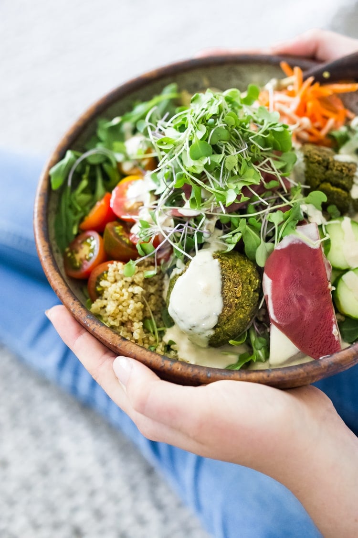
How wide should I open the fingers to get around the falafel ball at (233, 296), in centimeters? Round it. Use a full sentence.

To fit around the falafel ball at (233, 296), the fingers should spread 5 cm.

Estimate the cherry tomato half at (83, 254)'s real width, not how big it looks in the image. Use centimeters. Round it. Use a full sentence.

A gripper closing on the cherry tomato half at (83, 254) needs an opening of about 2 cm.

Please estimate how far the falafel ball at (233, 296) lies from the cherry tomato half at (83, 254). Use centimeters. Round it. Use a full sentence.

A string stretched from the falafel ball at (233, 296) to the cherry tomato half at (83, 254) would measure 10 cm.

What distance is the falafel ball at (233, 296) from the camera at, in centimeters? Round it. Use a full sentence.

In this image, the depth of the falafel ball at (233, 296) is roughly 35 cm.

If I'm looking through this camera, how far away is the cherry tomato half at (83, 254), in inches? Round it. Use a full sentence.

The cherry tomato half at (83, 254) is at a depth of 16 in.

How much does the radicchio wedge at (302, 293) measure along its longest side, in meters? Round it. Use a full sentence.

A ruler laid along the radicchio wedge at (302, 293) would read about 0.06 m.

